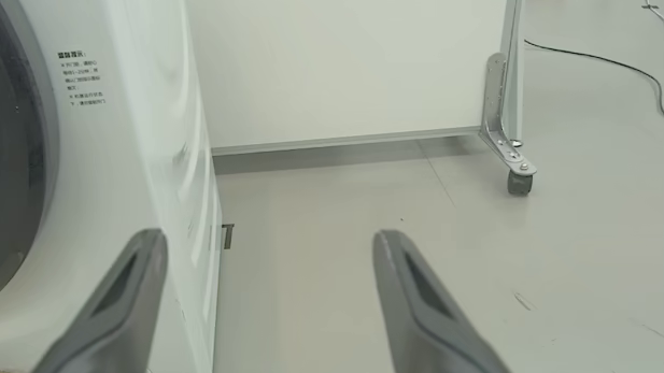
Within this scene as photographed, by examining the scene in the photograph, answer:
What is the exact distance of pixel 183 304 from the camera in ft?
1.77

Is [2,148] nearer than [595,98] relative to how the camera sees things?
Yes

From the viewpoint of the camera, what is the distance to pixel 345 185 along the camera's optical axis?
1.12m

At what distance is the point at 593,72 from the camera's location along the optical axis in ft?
5.43

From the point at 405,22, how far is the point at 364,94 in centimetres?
14.7

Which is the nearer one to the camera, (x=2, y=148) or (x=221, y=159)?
(x=2, y=148)

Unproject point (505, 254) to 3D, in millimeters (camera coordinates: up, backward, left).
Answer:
(-112, -900, -277)

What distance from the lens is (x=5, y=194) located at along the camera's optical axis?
0.40 metres

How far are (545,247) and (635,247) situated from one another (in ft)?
0.45

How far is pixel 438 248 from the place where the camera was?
2.993ft

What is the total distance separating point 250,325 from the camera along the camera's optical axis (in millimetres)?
757

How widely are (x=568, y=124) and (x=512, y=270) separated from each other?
2.015 ft

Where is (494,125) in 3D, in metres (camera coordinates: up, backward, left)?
(0.122, -1.152, -0.323)

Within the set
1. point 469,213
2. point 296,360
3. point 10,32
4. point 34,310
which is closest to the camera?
point 10,32

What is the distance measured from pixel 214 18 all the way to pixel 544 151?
0.74m

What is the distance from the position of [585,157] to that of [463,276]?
50.4 cm

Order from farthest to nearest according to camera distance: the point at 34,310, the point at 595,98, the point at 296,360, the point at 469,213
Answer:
1. the point at 595,98
2. the point at 469,213
3. the point at 296,360
4. the point at 34,310

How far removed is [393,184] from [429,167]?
4.24 inches

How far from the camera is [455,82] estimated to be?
109.8cm

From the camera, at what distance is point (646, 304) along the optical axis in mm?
789

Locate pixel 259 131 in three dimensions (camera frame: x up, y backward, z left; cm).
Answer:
(11.2, -108.1, 15.0)

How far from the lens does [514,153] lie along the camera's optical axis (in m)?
1.09

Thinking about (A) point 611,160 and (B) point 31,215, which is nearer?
(B) point 31,215
